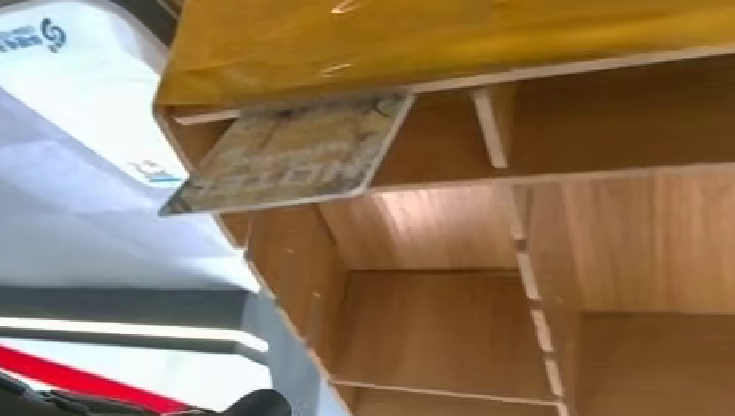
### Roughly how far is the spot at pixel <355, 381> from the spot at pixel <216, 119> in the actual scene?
13.2 cm

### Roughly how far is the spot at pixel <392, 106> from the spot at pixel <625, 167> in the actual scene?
5.9 cm

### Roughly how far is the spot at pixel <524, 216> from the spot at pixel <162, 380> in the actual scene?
392.5 cm

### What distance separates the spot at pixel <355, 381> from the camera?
28.4 cm

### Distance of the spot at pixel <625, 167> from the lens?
17.1 cm

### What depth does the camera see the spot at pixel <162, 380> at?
380.6 cm

